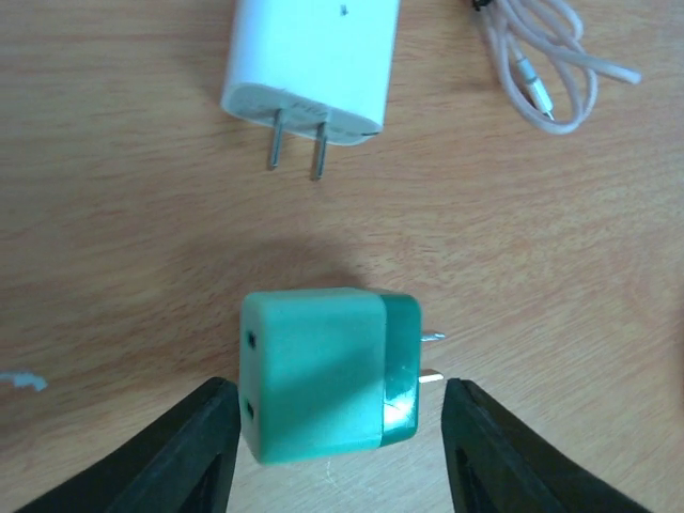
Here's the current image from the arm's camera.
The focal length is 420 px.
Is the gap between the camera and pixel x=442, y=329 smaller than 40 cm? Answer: yes
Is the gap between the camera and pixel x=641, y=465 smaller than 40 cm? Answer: yes
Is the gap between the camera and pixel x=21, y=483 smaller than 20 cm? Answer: yes
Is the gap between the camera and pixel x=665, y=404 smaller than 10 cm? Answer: no
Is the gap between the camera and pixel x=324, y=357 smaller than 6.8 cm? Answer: no
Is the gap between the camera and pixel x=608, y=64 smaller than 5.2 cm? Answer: no
